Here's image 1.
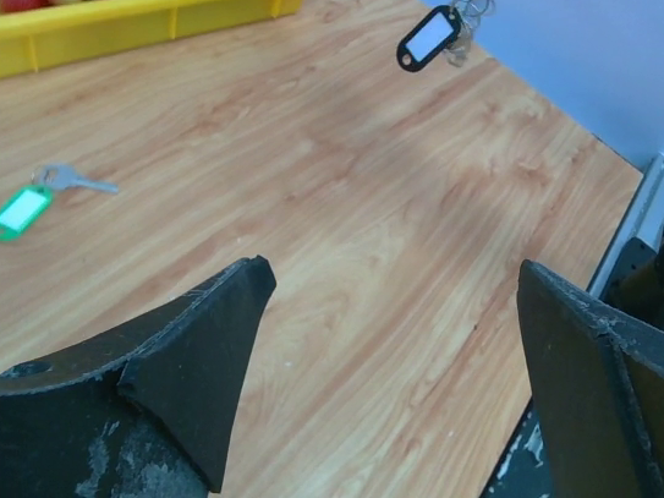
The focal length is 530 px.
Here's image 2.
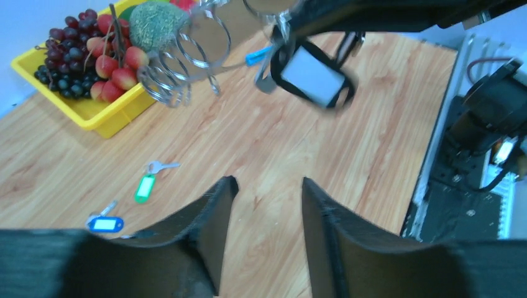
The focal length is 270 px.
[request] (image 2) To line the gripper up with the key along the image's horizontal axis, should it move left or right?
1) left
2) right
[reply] 1
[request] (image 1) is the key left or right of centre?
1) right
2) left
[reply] 2
